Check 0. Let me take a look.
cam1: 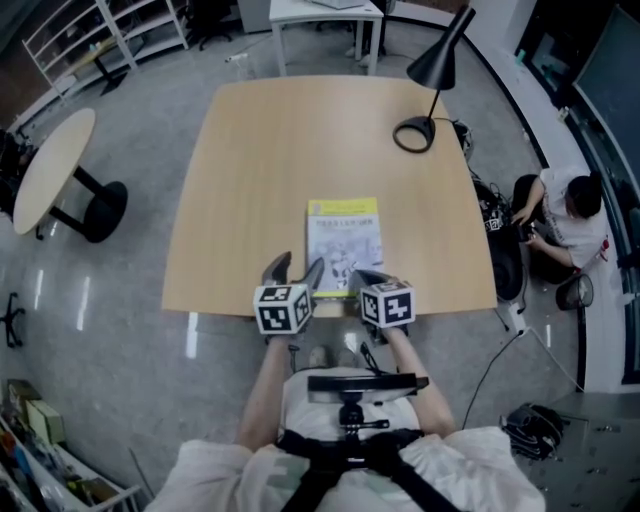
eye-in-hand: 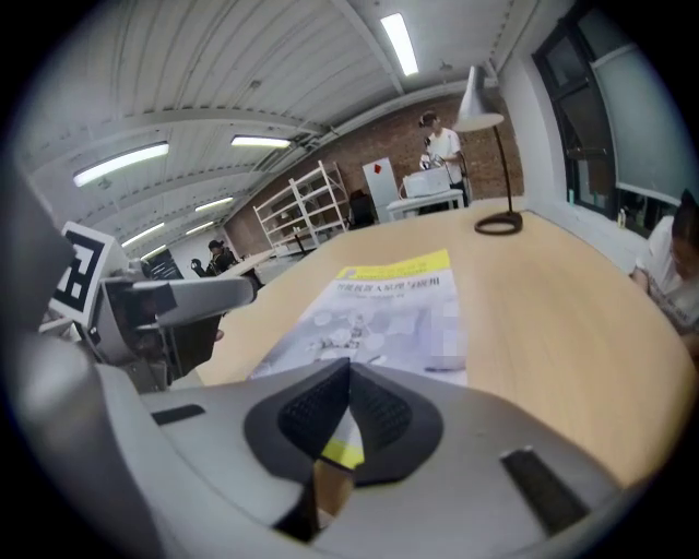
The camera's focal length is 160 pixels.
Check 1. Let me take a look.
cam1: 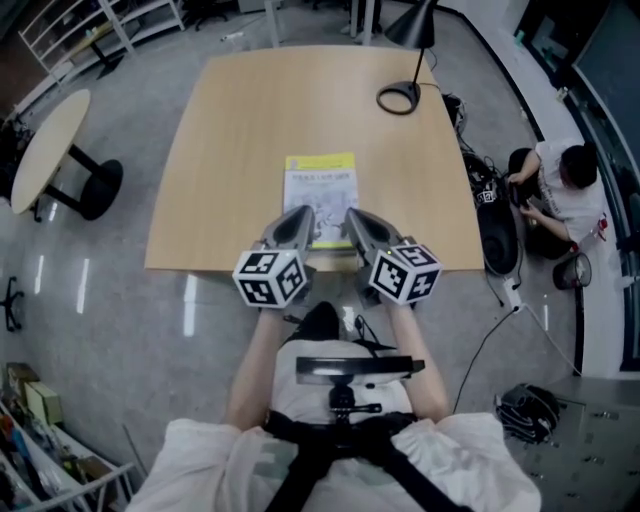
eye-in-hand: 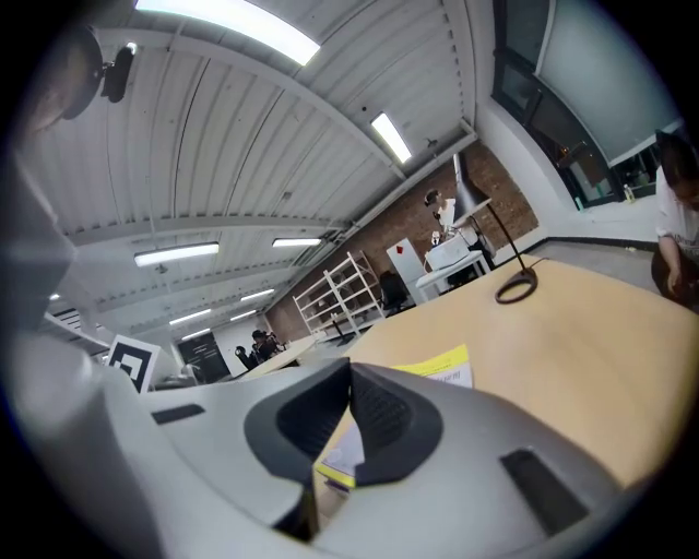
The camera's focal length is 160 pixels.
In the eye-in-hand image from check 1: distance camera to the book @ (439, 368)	24.7 cm
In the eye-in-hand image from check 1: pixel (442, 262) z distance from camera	173.9 cm
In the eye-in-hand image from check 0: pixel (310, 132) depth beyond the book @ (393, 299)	257.2 cm
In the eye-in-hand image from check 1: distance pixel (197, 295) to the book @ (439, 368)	523.0 cm
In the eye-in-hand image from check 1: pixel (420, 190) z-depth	325.0 cm
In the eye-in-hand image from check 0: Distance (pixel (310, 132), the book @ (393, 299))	411.5 cm
